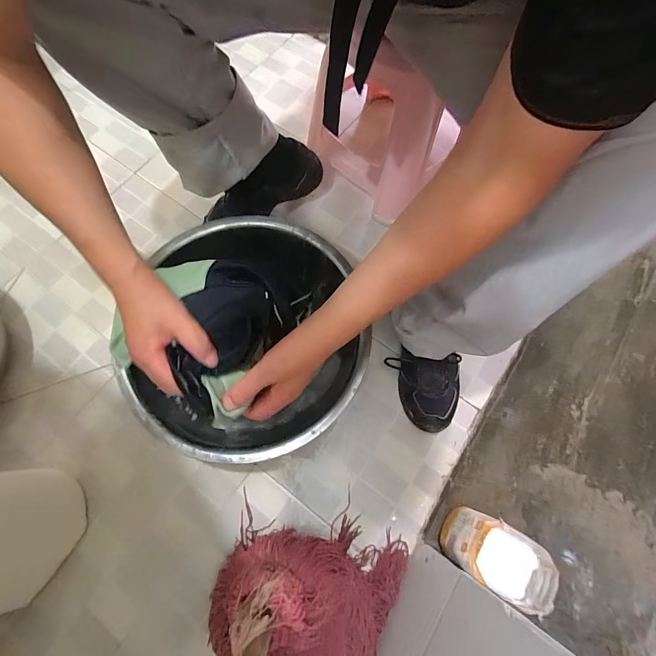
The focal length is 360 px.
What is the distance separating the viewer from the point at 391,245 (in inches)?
13.12

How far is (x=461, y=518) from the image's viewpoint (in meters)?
0.525

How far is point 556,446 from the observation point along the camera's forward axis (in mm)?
628

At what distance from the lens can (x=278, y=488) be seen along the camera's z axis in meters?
0.589

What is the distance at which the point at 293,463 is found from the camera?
60.4cm

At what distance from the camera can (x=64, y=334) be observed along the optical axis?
648mm

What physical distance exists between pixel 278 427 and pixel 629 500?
1.911 feet

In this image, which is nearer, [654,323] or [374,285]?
[374,285]

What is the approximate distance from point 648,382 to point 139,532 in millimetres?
901

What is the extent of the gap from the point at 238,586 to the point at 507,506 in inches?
16.74

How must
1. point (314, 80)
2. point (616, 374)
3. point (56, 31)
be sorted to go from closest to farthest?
point (56, 31)
point (616, 374)
point (314, 80)

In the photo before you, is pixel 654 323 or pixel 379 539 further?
pixel 654 323

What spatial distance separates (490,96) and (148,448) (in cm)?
65.2

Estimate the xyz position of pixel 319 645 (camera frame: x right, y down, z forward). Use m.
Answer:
(-0.012, 0.387, 0.449)

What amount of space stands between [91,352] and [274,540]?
1.507ft

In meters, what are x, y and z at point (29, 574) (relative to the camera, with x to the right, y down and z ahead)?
(-0.414, 0.340, 0.492)

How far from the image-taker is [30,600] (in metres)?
0.505

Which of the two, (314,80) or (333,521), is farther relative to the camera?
(314,80)

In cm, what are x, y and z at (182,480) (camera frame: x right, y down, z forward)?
(-24.0, 24.9, 58.6)

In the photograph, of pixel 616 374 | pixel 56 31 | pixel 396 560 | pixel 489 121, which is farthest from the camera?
pixel 616 374

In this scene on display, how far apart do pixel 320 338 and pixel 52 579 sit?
552mm

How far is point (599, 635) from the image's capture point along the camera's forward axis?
544mm

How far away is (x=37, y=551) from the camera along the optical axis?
0.502 metres
